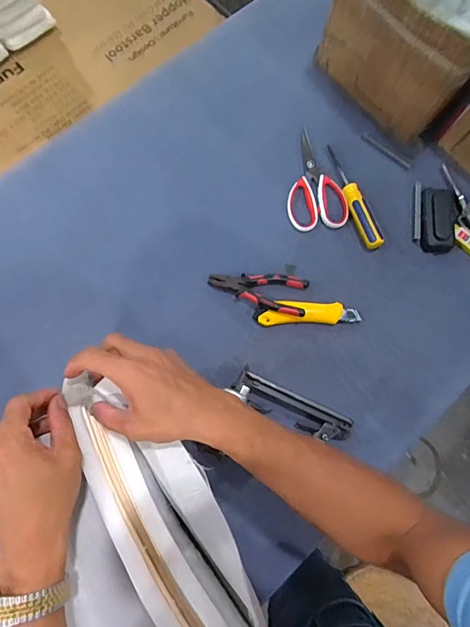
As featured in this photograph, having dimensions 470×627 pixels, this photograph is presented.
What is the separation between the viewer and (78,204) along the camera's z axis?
24.54 inches

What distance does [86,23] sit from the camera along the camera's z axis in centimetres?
145.3

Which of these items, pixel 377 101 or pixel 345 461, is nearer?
pixel 345 461

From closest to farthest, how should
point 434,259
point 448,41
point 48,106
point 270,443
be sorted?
point 270,443 → point 448,41 → point 434,259 → point 48,106

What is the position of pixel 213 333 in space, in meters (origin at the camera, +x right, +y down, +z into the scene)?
(-0.034, 0.031, 0.592)

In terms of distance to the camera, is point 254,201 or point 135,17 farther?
point 135,17

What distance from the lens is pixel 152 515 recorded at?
34.5cm

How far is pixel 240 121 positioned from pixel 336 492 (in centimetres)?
61.5

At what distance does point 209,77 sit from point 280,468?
681 millimetres

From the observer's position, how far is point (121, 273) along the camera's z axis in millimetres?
611

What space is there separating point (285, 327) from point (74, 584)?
401 millimetres

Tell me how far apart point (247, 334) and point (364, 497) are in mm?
298

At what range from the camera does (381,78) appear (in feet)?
1.966

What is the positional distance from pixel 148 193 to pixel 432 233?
47.8 cm

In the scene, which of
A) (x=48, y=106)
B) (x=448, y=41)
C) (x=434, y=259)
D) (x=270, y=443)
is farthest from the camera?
(x=48, y=106)

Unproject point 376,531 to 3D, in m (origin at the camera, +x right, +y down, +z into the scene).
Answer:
(0.123, 0.190, 0.325)

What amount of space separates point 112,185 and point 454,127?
23.19 inches

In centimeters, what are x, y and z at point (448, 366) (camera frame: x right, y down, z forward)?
(33.5, 8.4, 58.5)

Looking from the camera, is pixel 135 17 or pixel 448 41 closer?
pixel 448 41

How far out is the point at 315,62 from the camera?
0.694 meters

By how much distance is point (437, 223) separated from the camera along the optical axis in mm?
609

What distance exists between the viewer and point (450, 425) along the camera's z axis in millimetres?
1289

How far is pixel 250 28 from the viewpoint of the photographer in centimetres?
71.2
